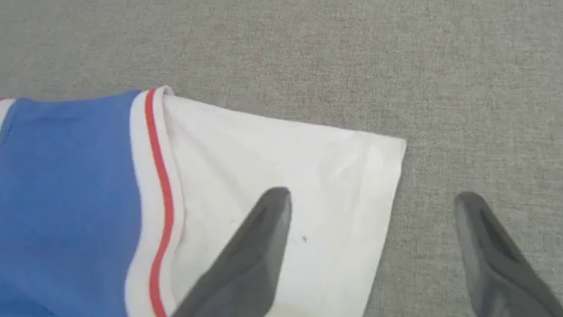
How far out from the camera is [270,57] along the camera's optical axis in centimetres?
20.2

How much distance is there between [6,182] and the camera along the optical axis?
0.746ft

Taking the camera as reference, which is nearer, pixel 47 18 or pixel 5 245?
pixel 5 245

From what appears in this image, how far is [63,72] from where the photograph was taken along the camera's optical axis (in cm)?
24.4

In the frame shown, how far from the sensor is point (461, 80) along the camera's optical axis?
0.550 ft

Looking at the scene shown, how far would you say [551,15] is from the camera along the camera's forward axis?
163mm

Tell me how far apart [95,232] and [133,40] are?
0.103m

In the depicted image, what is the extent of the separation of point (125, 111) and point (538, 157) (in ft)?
0.616

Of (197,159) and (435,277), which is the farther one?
(197,159)

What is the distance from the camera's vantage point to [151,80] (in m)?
0.222

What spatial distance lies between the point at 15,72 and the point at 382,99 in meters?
0.207

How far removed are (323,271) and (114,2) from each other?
194 millimetres

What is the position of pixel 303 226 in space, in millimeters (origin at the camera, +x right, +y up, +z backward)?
(9, -28, -172)

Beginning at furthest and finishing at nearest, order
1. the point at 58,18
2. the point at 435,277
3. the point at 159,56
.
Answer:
1. the point at 58,18
2. the point at 159,56
3. the point at 435,277

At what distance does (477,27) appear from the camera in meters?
0.173

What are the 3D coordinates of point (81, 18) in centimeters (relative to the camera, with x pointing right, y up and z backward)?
(-11.2, 8.0, -25.7)

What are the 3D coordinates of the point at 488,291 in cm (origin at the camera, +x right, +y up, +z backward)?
(4.1, -2.6, -7.6)

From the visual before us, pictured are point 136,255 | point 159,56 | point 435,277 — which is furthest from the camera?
point 159,56

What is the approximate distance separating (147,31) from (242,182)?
0.349 ft

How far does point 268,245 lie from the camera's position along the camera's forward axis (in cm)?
9.0

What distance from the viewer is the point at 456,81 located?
0.168 meters

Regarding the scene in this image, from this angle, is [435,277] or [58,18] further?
[58,18]

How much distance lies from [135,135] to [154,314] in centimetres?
8.2
